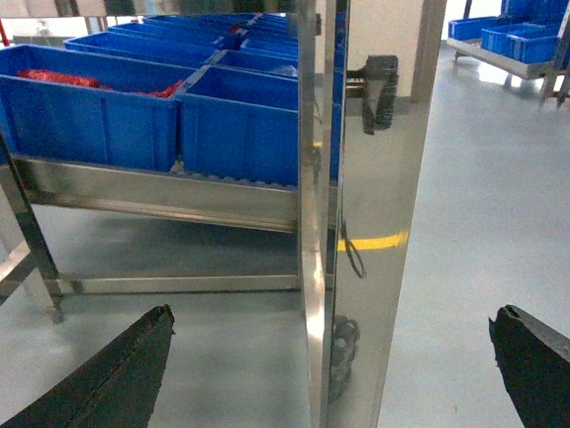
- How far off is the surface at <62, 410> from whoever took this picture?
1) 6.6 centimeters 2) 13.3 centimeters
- 1)
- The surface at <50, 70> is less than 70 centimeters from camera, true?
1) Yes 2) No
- 2)
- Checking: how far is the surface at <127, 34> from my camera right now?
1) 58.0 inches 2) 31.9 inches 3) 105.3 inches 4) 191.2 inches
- 1)
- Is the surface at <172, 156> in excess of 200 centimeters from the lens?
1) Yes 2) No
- 2)
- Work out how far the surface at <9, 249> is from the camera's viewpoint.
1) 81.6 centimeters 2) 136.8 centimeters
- 1)
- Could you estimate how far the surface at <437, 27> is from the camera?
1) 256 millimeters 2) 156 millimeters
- 2)
